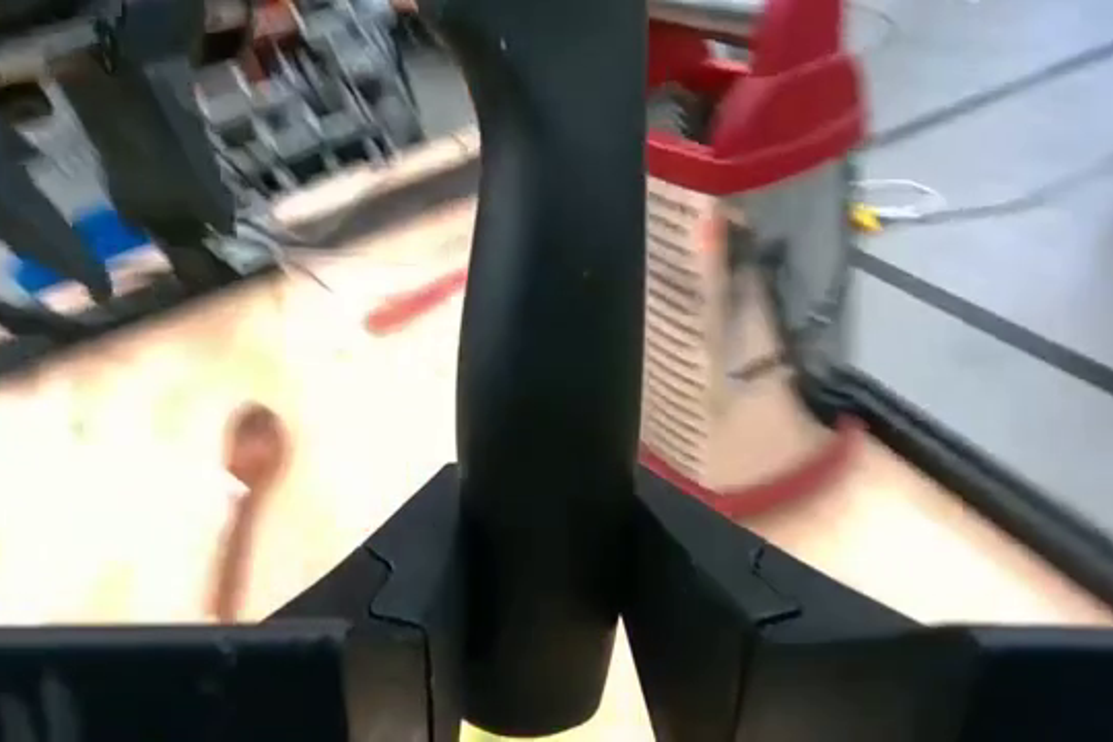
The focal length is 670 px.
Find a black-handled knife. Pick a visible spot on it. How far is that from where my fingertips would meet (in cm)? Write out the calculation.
Where the fingertips would meet: at (535, 491), depth ≈ 10.9 cm
Black-handled knife: at (553, 310), depth ≈ 7.6 cm
Ahead = object depth − fingertip depth = 7.6 − 10.9 = -3.3 cm
Right of the fingertips ≈ -0.1 cm
Down from the fingertips ≈ -2.6 cm
Straight-line distance = √(ahead² + right² + down²) = √((-3.3)² + (-0.1)² + (-2.6)²) = 4.2 cm
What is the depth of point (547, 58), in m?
0.070
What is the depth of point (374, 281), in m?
0.663
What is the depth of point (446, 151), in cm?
84.9
